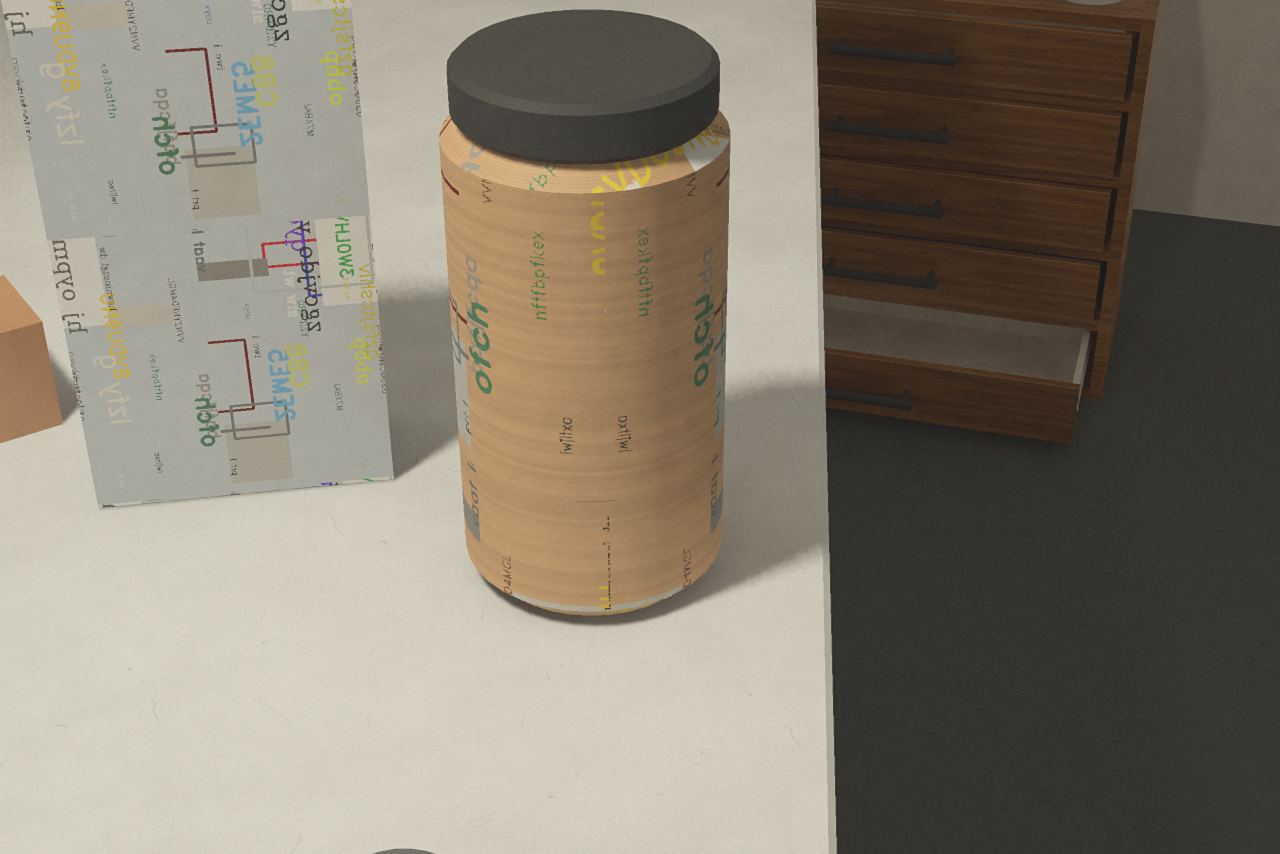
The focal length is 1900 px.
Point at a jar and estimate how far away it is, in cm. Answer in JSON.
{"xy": [588, 304], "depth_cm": 45.5}
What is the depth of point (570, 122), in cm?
43.3
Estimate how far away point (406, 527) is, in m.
0.548
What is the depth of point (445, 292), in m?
0.669
